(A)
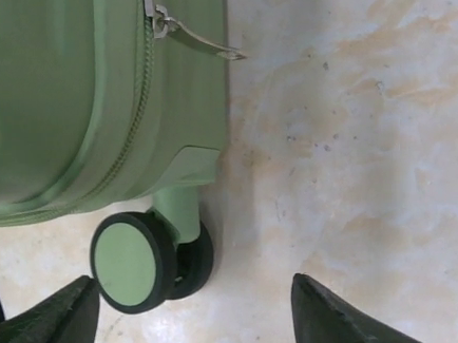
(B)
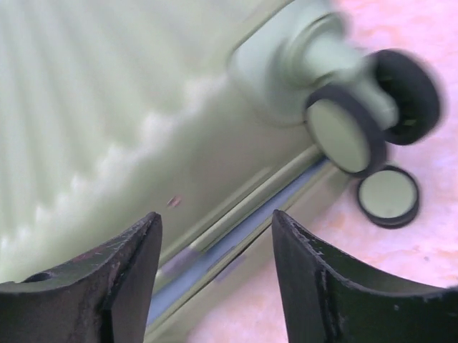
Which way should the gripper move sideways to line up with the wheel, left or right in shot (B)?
Right.
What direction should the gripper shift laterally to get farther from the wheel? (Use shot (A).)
Right.
